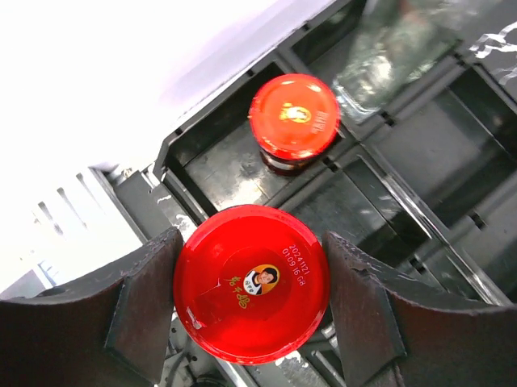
Q: Can the hand, opened 1 inch, get around the red-lidded jar?
A) Yes B) No
A: B)
